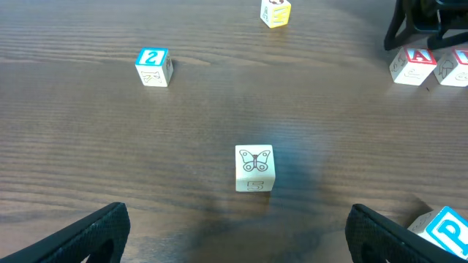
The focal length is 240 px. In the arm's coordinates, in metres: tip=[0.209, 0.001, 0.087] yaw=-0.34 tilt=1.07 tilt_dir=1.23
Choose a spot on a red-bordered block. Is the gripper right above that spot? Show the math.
Red-bordered block: at (455, 66)
Spot straight below the gripper: (233, 254)
Gap right in the image ≈ 0.238 m
Gap up in the image ≈ 0.180 m
Image right, in the arm's axes = (cos(yaw), sin(yaw)) = (cos(-0.34), sin(-0.34)) = (0.943, -0.333)
Image up, in the arm's axes = (-sin(yaw), cos(yaw)) = (0.333, 0.943)
Move = gap right × image right + gap up × image up = 0.238 × (0.943, -0.333) + 0.180 × (0.333, 0.943) = (0.284, 0.090) m
Goal = tip + move = (0.209, 0.001) + (0.284, 0.090) = (0.493, 0.091) m
Length of the move = √(0.284² + 0.090²) = 0.298 m
Lined up (within 0.02 m)? 0.298 ≥ 0.02, so no
